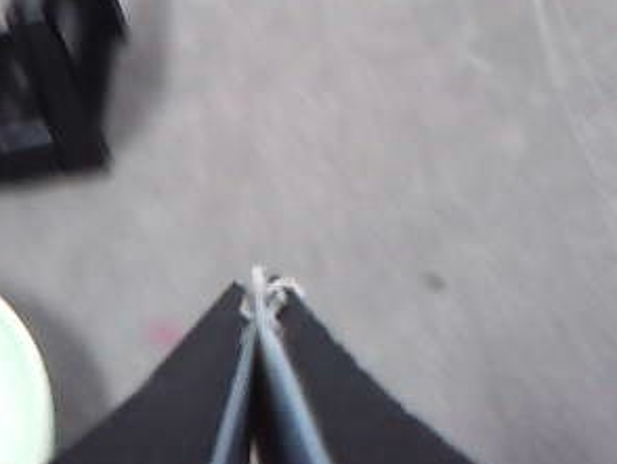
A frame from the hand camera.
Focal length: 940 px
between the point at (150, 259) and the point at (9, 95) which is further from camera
the point at (9, 95)

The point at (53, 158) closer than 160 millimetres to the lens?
no

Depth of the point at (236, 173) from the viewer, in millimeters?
369 millimetres

